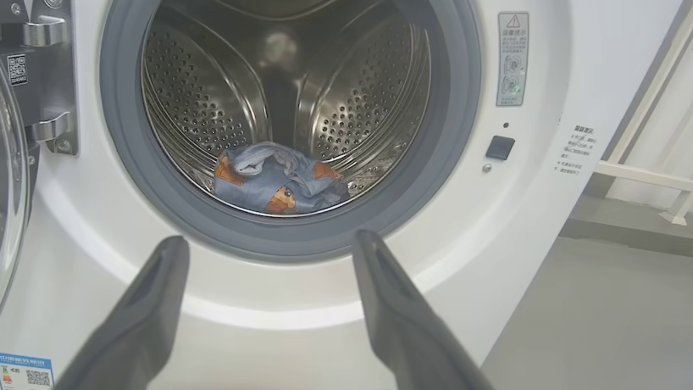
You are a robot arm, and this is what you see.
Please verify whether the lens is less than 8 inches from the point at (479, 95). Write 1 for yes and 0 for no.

0

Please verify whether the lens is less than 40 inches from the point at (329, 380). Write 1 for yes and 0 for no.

1

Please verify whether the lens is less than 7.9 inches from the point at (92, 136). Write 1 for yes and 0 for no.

0

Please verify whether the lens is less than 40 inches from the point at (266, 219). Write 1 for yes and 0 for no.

1

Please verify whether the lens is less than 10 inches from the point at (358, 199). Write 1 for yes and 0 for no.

0

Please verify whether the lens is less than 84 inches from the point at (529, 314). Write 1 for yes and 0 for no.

1

